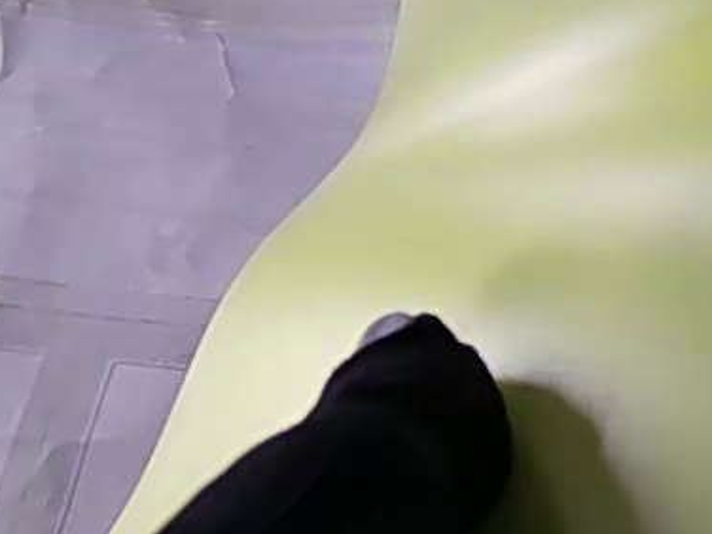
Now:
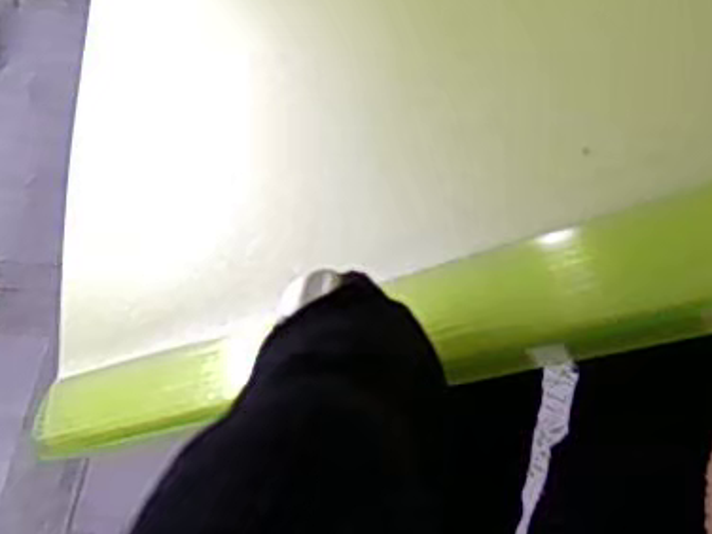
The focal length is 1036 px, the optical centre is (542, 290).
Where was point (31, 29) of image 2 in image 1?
[37, 37]
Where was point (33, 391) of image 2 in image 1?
[24, 410]
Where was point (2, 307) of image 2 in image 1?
out of view
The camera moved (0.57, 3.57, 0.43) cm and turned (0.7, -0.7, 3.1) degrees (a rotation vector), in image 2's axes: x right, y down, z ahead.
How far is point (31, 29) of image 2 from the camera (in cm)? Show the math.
In image 1: (37, 37)
Lens distortion: small
Corrected for the turn = (37, 37) rotated by (-0.7, 0.7, -3.1) degrees = (41, 79)
Shift in y = 79 - 29 = 50 px
Pixels from centre = 79 - 290 = -211 px
Depth = (focal length * move down - pixels from centre * move ahead) / shift = (1036 * 3.57 - (-211) * 0.43) / 50 = (3698.52 - (-90.73)) / 50 = 3789.25 / 50 = 75.8 cm
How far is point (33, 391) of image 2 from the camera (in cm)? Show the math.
In image 1: (24, 410)
Lens distortion: small
Corrected for the turn = (24, 410) rotated by (-0.7, 0.7, -3.1) degrees = (46, 449)
Shift in y = 449 - 391 = 58 px
Pixels from centre = 449 - 290 = 159 px
Depth = (focal length * move down - pixels from centre * move ahead) / shift = (1036 * 3.57 - 159 * 0.43) / 58 = (3698.52 - 68.37) / 58 = 3630.15 / 58 = 62.6 cm
